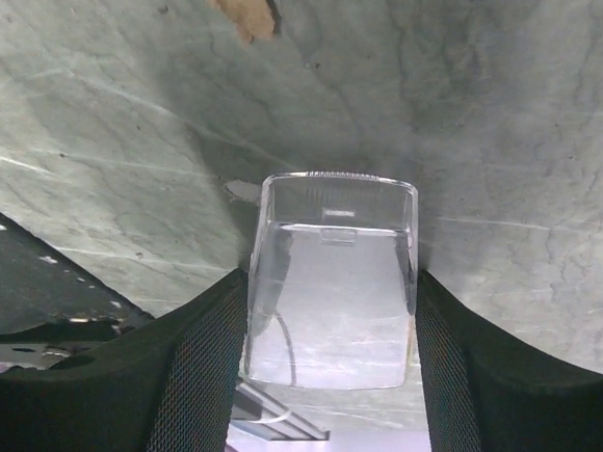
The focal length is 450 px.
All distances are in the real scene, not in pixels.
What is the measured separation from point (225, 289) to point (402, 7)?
0.08 metres

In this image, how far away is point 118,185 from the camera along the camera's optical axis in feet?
0.38

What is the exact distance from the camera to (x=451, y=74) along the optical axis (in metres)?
0.08

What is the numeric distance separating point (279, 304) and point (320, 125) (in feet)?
0.20

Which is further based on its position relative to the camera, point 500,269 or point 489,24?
point 500,269

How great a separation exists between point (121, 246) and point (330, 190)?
0.07 meters

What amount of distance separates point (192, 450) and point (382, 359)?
2.67 inches

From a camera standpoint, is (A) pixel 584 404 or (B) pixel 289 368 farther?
(B) pixel 289 368

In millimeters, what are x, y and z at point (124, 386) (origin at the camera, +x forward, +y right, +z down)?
(69, -26, 23)

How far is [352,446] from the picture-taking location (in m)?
0.50

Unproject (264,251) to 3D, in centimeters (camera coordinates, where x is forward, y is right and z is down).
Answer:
(12.1, -0.9, 0.7)

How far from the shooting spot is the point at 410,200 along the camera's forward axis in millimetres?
107

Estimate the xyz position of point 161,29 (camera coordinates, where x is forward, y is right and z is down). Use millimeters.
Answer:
(76, -23, -32)

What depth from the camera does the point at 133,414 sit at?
72 millimetres

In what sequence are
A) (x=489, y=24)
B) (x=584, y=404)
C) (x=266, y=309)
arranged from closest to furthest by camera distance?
(x=584, y=404) < (x=489, y=24) < (x=266, y=309)

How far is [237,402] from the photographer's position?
32.3 centimetres

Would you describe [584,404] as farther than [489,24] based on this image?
No

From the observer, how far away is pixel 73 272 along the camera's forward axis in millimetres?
164

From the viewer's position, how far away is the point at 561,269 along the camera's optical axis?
0.438 feet

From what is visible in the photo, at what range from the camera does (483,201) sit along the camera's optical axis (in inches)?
4.23

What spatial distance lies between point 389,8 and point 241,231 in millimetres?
77

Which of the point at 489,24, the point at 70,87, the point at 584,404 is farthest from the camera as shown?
the point at 70,87
